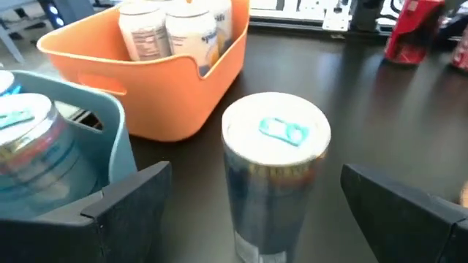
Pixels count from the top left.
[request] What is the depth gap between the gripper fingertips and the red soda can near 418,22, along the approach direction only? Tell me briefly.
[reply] Close to 32.5 cm.
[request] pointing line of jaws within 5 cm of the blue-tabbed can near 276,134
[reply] Yes.
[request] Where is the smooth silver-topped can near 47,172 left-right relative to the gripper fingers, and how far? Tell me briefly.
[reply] Roughly 11.5 cm to the left.
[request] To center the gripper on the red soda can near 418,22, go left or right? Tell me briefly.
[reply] Right, I think.
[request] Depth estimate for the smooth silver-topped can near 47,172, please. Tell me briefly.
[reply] Around 13.1 cm.
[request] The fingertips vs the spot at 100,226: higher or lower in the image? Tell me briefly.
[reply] In the image, the fingertips appear higher than the spot at 100,226.
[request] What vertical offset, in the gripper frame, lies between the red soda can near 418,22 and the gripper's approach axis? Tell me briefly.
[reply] Estimate: 9.6 cm up.
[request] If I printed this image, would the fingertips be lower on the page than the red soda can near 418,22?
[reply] Yes.
